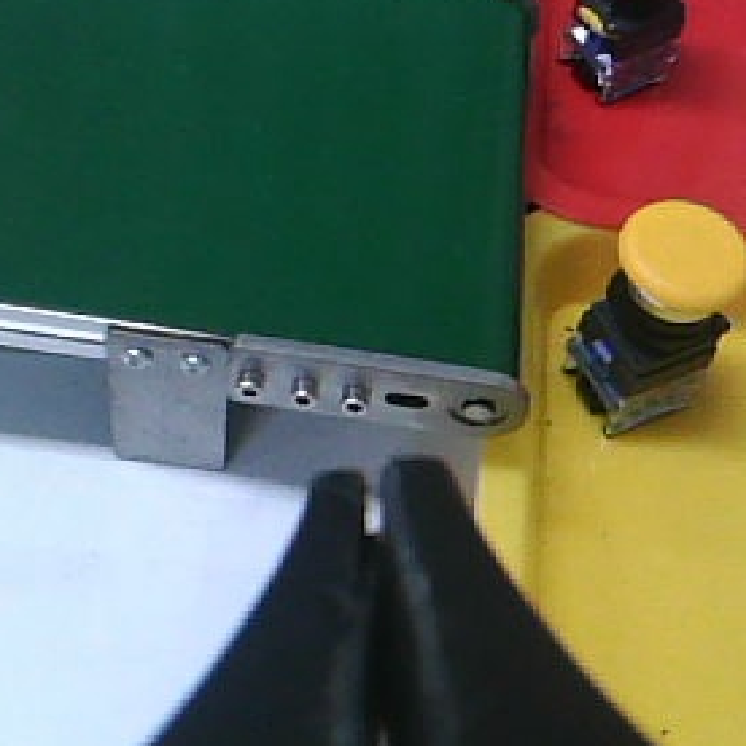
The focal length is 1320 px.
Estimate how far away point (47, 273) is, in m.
0.356
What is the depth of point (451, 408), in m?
0.357
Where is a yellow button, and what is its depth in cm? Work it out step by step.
Position in the image: (682, 251)
Edge pixels: (646, 207), (724, 307)
Size in pixels = √((724 - 646)² + (307 - 207)²) = 127 px
Real size ≈ 3.7 cm
Depth = focal length · real size / size in pixels = 1320 · 3.7 / 127 = 38.5 cm
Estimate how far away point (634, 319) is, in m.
0.388
